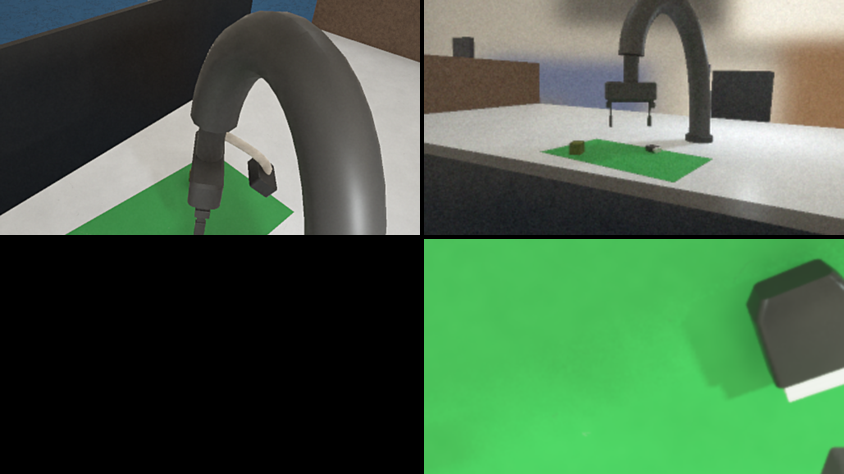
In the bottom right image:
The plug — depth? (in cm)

14.6 cm.

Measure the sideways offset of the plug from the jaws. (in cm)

6.0 cm to the right.

